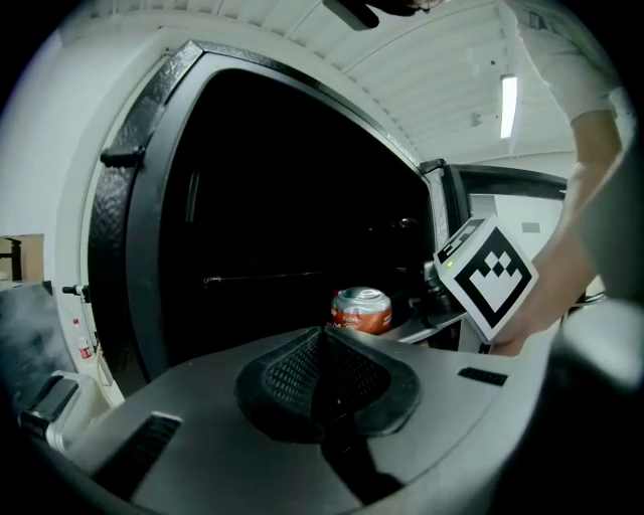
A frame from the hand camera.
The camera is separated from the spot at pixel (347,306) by 0.13 metres.
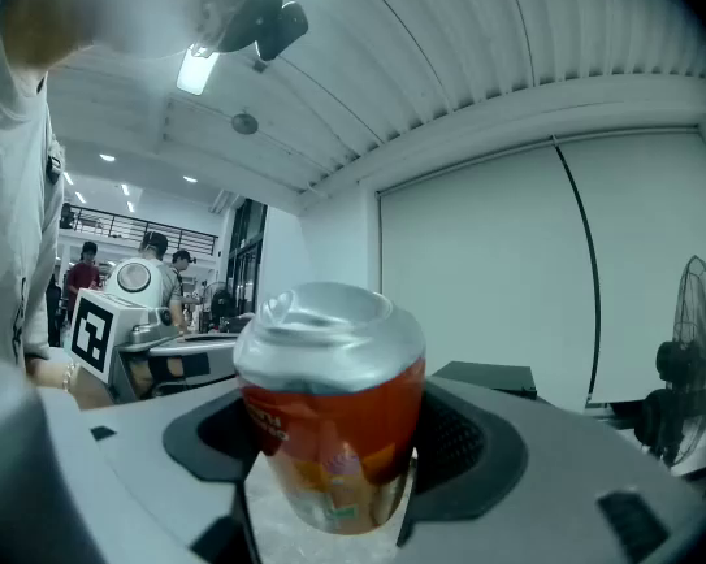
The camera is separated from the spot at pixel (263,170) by 2.01 metres.
